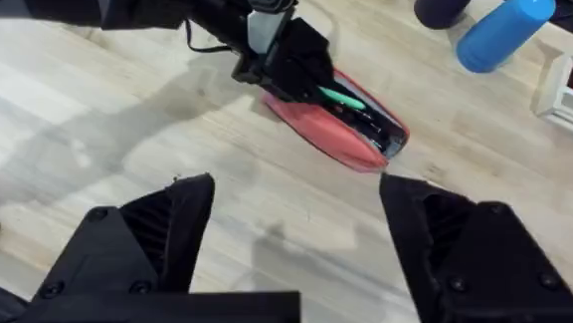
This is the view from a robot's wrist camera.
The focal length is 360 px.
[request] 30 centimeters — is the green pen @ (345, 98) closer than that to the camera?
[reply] no
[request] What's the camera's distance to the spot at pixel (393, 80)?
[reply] Around 59.1 centimeters.
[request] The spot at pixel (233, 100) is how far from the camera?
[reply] 56.9 centimeters from the camera.
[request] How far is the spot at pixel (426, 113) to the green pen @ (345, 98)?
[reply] About 18.6 centimeters apart.
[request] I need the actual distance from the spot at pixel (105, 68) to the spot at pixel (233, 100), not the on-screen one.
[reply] They're about 20.2 centimeters apart.
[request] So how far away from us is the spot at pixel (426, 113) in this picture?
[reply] Close to 58.3 centimeters.
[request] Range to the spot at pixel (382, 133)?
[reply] Roughly 51.5 centimeters from the viewpoint.
